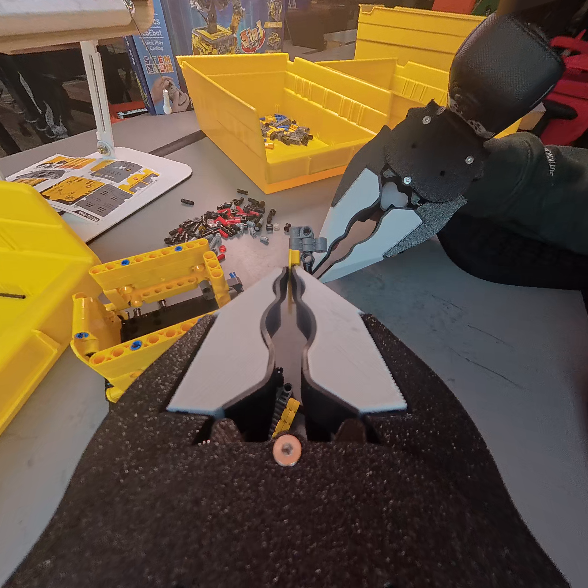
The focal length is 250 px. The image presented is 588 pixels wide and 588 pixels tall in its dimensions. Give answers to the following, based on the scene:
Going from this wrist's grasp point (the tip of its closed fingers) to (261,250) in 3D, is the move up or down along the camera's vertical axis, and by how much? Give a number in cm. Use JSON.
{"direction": "up", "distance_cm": 3.5}

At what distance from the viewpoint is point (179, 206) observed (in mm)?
319

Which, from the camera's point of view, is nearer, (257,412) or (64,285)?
(257,412)

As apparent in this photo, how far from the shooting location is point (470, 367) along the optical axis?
203 mm

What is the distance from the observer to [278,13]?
51.6 cm

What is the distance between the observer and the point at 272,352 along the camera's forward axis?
0.082 meters

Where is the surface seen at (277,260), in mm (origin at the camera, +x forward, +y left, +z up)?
(269, 18, 37)

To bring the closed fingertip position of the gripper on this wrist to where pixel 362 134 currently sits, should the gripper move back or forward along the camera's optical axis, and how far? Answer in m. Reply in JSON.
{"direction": "forward", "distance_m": 0.237}

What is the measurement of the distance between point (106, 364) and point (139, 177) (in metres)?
0.321

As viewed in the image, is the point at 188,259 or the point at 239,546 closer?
the point at 239,546

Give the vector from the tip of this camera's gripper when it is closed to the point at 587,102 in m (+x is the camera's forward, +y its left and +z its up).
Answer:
(0.606, -0.903, 0.575)

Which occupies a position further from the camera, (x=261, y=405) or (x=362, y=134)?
(x=362, y=134)

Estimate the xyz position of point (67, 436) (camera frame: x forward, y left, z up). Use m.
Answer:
(0.156, 0.143, -0.090)

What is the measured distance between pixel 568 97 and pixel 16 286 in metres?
1.369

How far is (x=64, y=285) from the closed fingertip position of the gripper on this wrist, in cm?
15.7

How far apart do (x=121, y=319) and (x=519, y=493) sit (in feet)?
0.938

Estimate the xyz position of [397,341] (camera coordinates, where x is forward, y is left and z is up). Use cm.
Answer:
(8.5, -3.6, -1.6)

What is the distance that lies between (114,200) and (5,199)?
0.551ft

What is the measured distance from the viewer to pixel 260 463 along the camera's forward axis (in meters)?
0.050

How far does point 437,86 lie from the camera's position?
1.543 ft

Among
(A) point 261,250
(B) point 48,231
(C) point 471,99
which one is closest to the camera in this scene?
(C) point 471,99

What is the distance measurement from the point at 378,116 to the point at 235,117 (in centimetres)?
20.7

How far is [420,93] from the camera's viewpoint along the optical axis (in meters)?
0.495

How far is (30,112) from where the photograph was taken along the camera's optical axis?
131.4 centimetres

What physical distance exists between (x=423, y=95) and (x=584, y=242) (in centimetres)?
42.9

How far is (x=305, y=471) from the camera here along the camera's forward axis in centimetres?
4.9

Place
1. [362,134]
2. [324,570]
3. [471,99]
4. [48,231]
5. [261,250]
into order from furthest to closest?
1. [362,134]
2. [261,250]
3. [48,231]
4. [471,99]
5. [324,570]
